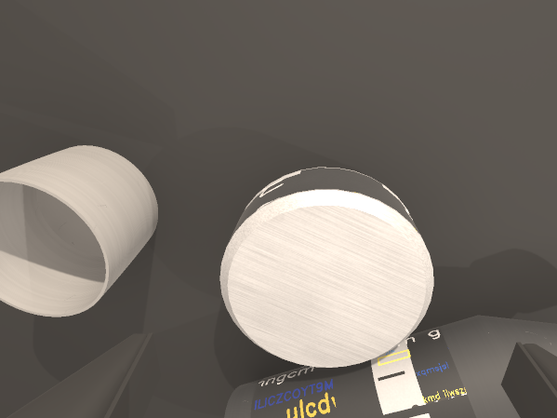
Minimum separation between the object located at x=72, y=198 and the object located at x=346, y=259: 3.7 cm
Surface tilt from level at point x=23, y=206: 88 deg
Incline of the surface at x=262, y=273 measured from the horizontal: 0 deg
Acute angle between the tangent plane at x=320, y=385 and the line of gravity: 5 deg
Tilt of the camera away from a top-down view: 24 deg
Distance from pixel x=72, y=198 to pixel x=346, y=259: 9.7 cm
